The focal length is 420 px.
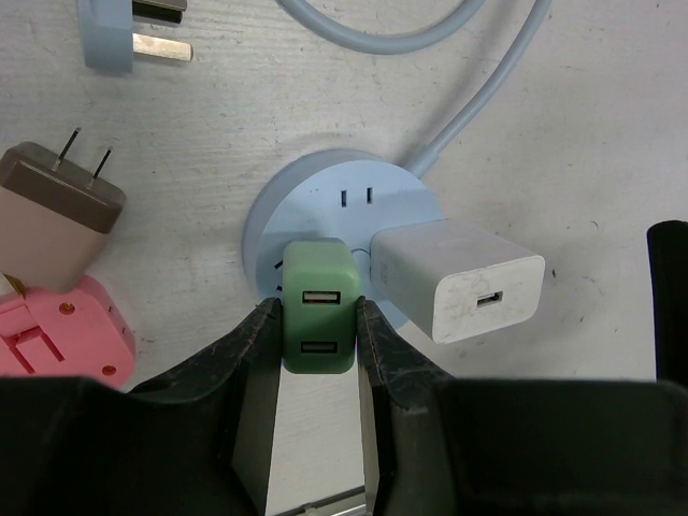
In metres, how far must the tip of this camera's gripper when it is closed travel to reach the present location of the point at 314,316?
0.014

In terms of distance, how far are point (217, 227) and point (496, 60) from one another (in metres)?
0.172

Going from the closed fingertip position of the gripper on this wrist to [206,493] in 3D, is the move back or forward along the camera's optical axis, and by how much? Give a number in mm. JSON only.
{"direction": "back", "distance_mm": 105}

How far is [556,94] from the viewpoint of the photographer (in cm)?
24.8

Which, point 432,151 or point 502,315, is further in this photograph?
point 432,151

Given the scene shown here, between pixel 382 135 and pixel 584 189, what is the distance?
16.1 cm

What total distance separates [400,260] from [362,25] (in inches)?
4.39

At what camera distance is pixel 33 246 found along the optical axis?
0.508 ft

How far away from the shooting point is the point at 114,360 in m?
0.193

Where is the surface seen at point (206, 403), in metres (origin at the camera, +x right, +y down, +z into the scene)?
(-0.013, 0.014, 0.041)

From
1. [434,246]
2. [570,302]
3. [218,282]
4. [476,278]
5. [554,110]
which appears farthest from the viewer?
[570,302]

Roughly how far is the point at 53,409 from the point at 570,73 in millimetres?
293

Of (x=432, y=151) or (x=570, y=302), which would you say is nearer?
(x=432, y=151)

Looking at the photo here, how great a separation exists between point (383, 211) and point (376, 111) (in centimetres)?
5.5

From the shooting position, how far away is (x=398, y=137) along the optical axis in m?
0.221

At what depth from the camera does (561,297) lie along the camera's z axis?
0.317 m

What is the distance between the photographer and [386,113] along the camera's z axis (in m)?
0.214

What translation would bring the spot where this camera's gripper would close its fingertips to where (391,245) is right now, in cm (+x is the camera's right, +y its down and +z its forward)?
(3.0, -2.4, 3.5)

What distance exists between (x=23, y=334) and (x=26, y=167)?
7.8 cm

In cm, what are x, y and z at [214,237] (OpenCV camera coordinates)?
(-5.9, -1.2, 20.5)

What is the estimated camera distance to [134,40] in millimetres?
149

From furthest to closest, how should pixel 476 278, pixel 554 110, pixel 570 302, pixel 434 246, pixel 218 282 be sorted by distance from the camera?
pixel 570 302 > pixel 554 110 > pixel 218 282 > pixel 434 246 > pixel 476 278

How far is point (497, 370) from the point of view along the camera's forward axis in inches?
12.66

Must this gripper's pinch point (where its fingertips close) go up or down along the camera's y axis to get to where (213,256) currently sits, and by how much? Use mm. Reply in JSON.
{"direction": "up", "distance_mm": 20}

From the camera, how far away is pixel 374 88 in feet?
0.679

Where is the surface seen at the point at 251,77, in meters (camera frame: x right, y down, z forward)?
(-0.037, -0.081, 0.185)

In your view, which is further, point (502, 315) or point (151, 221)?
point (151, 221)
